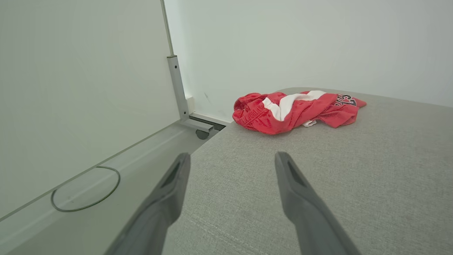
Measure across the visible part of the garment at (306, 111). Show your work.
True size ≈ 22.9 cm
Endpoints: (232, 115), (357, 109)
Size in the image = √((357 − 232)² + (115 − 109)²) = 125 px
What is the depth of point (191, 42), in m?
0.91
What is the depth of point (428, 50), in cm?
51.6
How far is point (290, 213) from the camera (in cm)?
8.8
